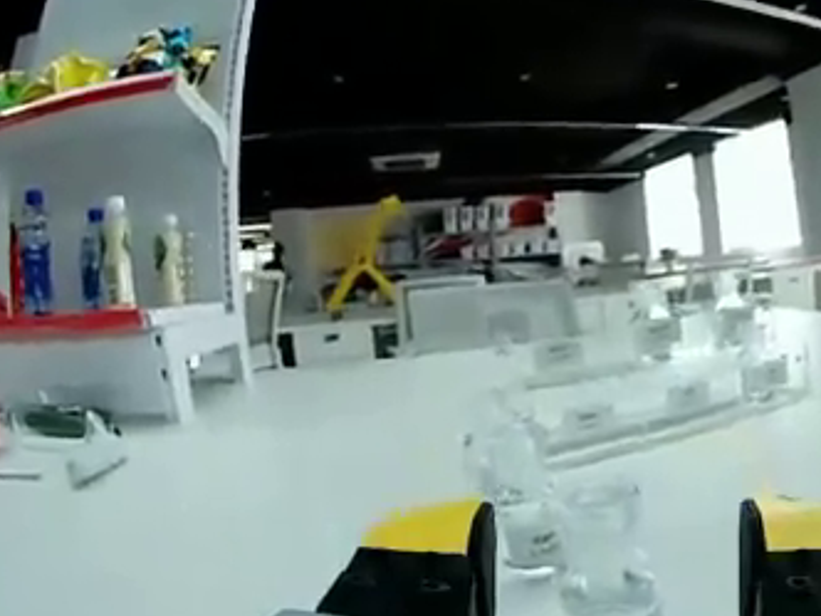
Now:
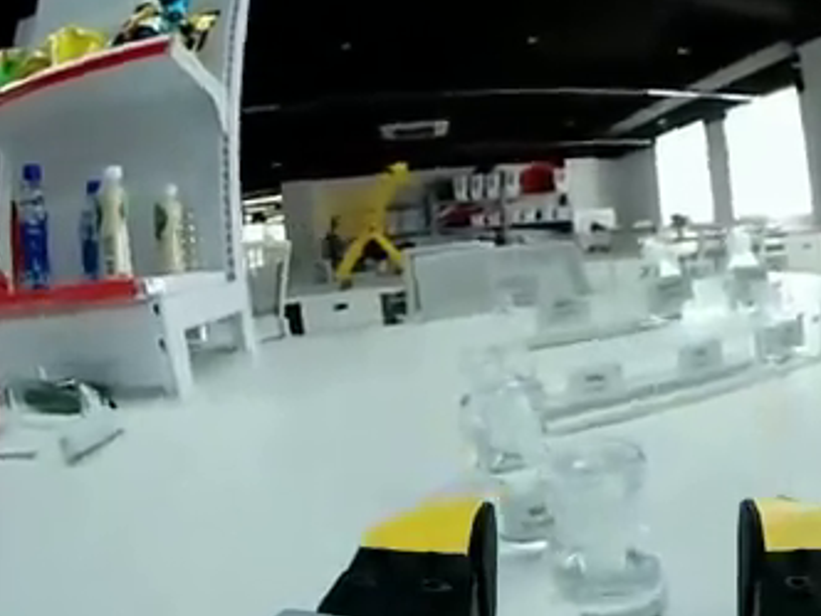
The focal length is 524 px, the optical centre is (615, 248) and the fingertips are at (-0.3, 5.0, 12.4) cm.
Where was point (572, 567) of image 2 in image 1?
[575, 587]
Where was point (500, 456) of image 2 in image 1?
[506, 492]
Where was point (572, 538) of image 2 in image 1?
[574, 560]
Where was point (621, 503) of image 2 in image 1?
[621, 533]
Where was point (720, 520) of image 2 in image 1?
[711, 544]
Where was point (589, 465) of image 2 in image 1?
[592, 500]
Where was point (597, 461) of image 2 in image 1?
[599, 495]
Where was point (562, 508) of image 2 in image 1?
[565, 534]
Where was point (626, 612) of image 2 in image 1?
out of view
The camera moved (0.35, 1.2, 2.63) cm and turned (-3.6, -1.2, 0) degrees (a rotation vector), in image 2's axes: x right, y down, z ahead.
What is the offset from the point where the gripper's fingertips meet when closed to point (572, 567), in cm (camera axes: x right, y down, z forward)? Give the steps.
Same point in image 1: (575, 587)
Lens distortion: too large to triangulate
Depth ≈ 16.0 cm
Right of the camera ≈ -1.5 cm
Down from the camera ≈ 11.3 cm
From the fingertips = (right, down, depth) - fingertips = (-1.5, 11.3, 16.0) - (-0.3, 5.0, 12.4) = (-1.2, 6.3, 3.6) cm
Between the fingers? no
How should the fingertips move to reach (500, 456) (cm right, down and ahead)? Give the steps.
Same point in image 1: (506, 492)
Lens distortion: too large to triangulate
Depth ≈ 25.3 cm
Right of the camera ≈ -6.0 cm
Down from the camera ≈ 10.8 cm
From the fingertips = (right, down, depth) - fingertips = (-6.0, 10.8, 25.3) - (-0.3, 5.0, 12.4) = (-5.7, 5.8, 12.9) cm
Between the fingers? no
